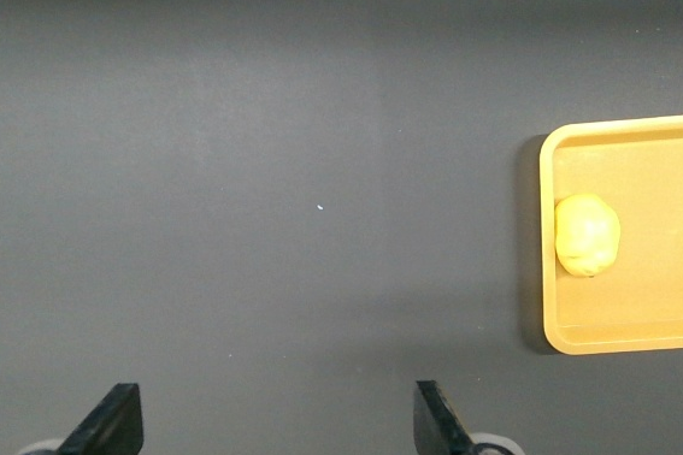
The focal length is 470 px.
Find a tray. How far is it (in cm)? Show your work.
Pixel: (643, 303)
Edge pixels: (614, 122), (614, 350)
Apparent size = 350 - 122 = 228 px
Actual size ≈ 26.1 cm
Distance from the camera = focal length * actual size / apparent size = 470 * 26.1 / 228 = 53.8 cm
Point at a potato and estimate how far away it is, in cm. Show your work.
Pixel: (586, 234)
Edge pixels: (587, 194), (587, 276)
Apparent size = 276 - 194 = 82 px
Actual size ≈ 9.0 cm
Distance from the camera = focal length * actual size / apparent size = 470 * 9.0 / 82 = 51.6 cm
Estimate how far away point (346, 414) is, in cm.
58.3
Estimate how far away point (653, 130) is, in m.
0.515
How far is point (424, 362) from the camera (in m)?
0.573
